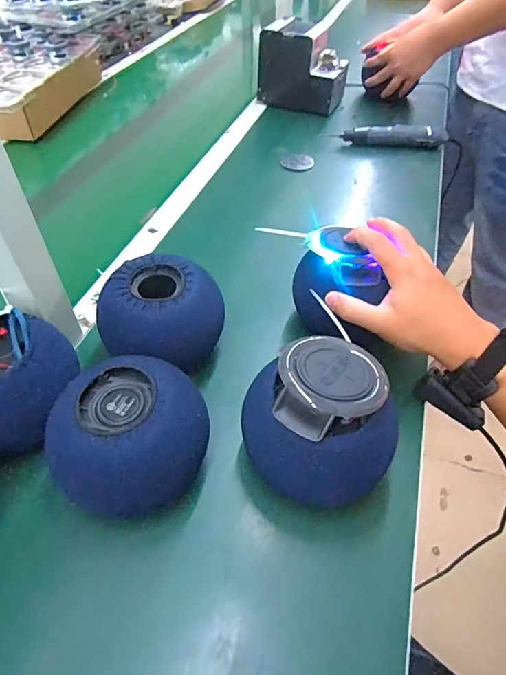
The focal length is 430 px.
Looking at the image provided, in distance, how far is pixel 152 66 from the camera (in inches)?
52.41

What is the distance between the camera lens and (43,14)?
104.6 cm

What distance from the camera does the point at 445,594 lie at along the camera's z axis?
3.943 ft

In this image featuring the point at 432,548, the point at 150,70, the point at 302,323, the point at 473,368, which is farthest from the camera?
the point at 150,70

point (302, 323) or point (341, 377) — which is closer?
point (341, 377)

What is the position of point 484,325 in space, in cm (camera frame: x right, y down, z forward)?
(21.5, -1.1, 40.2)

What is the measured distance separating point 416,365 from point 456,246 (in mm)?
1097

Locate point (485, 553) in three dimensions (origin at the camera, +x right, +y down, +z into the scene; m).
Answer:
(0.631, 0.588, 1.174)

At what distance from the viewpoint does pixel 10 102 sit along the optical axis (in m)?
0.75

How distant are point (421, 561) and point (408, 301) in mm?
882

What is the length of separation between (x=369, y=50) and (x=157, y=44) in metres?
0.66

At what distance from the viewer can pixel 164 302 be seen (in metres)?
0.43

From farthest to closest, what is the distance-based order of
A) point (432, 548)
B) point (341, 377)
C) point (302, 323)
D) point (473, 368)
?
point (432, 548), point (302, 323), point (473, 368), point (341, 377)

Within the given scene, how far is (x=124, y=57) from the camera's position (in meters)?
1.23

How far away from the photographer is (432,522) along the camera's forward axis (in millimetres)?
1128

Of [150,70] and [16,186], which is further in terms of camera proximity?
[150,70]

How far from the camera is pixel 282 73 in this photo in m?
0.94

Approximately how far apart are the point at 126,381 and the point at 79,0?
1.11 m

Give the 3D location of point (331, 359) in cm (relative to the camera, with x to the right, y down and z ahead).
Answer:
(6.7, 1.9, 36.9)

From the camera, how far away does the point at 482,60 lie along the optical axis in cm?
95.6

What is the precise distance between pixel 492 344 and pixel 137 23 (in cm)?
135.6

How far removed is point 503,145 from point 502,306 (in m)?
0.46

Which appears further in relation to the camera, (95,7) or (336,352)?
(95,7)
